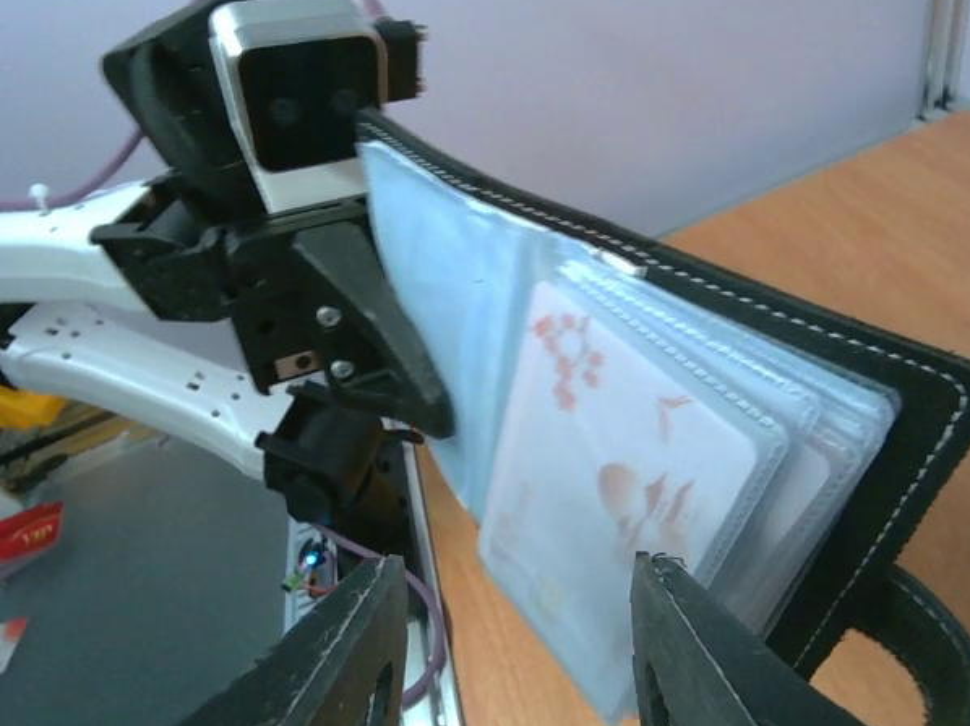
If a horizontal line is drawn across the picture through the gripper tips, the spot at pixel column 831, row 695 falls below it.
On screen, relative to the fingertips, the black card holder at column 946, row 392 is higher.
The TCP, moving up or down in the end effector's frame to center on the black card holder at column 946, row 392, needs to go 0.029 m up.
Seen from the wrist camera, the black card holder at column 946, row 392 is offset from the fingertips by 0.061 m right.
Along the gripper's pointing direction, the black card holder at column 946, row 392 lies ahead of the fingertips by 0.009 m.
